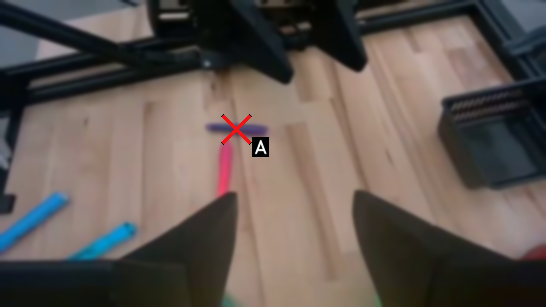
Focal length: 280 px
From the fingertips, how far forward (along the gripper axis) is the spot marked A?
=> Roughly 27.4 cm.
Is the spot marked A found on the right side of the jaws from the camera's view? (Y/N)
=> N.
